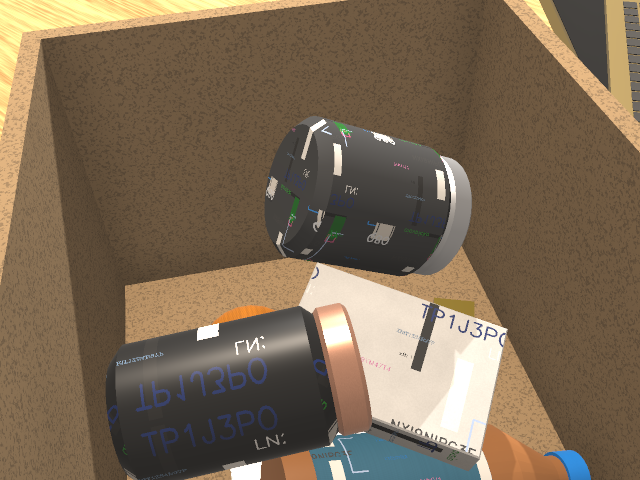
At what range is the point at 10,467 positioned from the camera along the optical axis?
24.7cm

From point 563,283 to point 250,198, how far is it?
23.4 centimetres

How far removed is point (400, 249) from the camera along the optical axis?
1.233ft

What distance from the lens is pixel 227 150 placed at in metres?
0.49

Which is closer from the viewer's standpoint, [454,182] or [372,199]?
[372,199]

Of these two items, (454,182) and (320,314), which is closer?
(320,314)

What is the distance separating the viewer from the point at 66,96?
437mm

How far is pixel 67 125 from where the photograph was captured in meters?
0.44

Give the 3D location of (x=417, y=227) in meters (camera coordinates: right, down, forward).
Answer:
(0.052, -0.007, 0.372)

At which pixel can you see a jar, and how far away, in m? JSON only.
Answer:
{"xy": [236, 393], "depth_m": 0.283}

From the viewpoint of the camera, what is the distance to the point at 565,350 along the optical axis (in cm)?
42.2

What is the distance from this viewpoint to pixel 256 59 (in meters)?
0.45

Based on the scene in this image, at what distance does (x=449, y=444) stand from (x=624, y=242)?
130 mm

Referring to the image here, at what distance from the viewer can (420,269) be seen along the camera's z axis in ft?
1.32

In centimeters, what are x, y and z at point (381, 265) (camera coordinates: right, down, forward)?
(3.4, 1.4, 38.6)

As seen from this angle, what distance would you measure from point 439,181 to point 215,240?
22.7cm

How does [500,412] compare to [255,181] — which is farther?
[255,181]

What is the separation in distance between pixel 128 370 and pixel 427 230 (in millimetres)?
172
